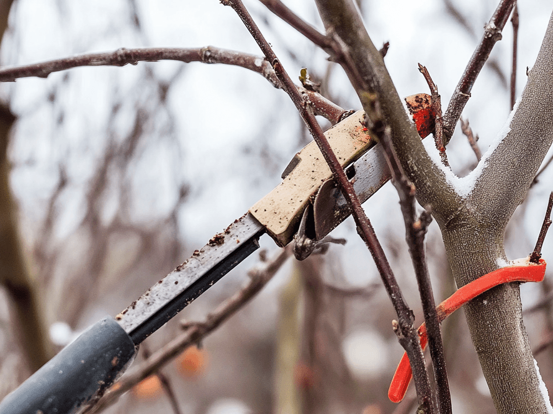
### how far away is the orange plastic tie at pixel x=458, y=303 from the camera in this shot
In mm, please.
346 millimetres

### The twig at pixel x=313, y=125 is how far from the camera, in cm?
31.4 centimetres

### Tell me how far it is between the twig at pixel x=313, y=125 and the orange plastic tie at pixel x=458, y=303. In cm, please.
13.0 centimetres

